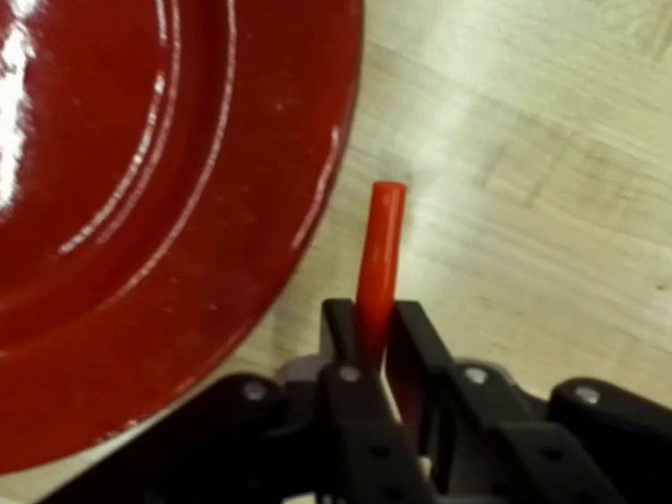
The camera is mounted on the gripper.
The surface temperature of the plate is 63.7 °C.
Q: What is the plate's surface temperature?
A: The plate's surface temperature is 63.7 °C.
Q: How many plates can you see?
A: There is one plate.
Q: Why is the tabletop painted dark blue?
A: It isn't; it's light wood-coloured.
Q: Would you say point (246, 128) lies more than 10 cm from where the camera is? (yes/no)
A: yes
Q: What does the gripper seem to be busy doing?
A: Holding a thin orange-red object
